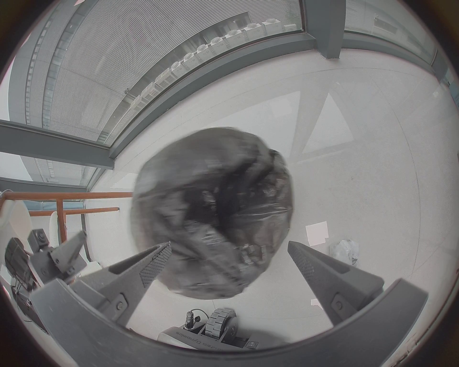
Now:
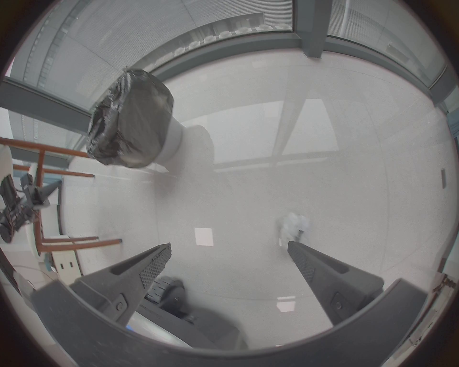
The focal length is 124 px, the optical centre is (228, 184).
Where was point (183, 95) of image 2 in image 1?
[203, 119]
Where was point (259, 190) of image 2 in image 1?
[308, 219]
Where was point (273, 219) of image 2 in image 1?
[323, 246]
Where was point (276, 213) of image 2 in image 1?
[326, 239]
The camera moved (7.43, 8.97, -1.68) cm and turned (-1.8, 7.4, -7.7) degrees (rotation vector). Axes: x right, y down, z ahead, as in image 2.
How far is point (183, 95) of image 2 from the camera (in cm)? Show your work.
Same point in image 1: (203, 119)
Lens distortion: too large to triangulate
Depth by eye ≈ 42.4 cm
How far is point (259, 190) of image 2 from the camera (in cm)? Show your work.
Same point in image 1: (308, 219)
Lens distortion: too large to triangulate
Depth by eye ≈ 32.1 cm
